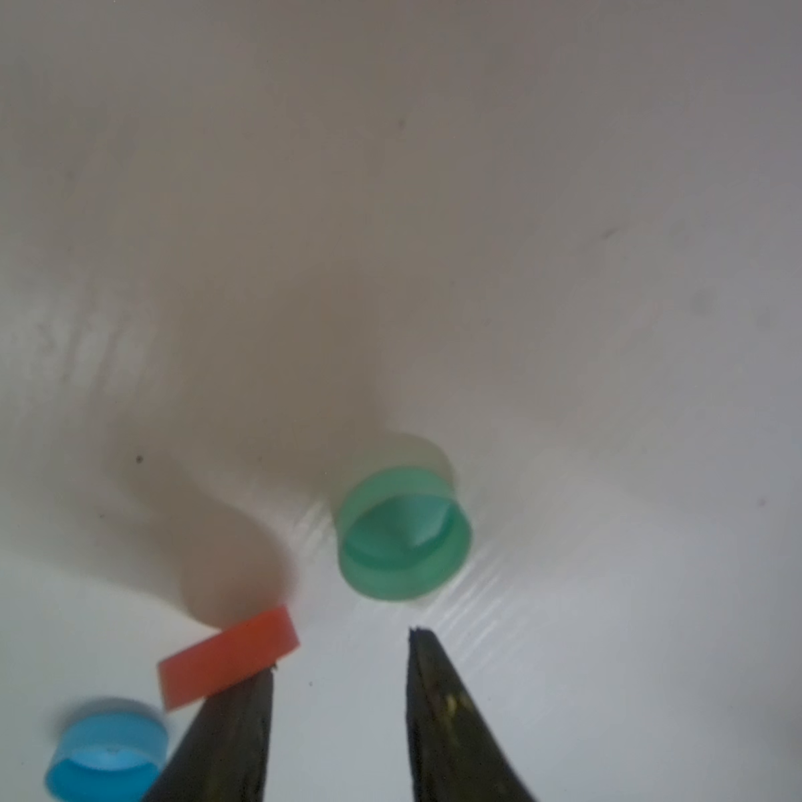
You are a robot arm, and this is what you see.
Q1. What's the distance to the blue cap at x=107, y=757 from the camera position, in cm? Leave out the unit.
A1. 11

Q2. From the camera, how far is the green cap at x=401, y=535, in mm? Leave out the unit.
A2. 93

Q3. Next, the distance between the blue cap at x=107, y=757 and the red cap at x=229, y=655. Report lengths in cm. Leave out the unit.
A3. 7

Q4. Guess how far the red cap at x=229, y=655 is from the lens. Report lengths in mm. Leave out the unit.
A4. 80

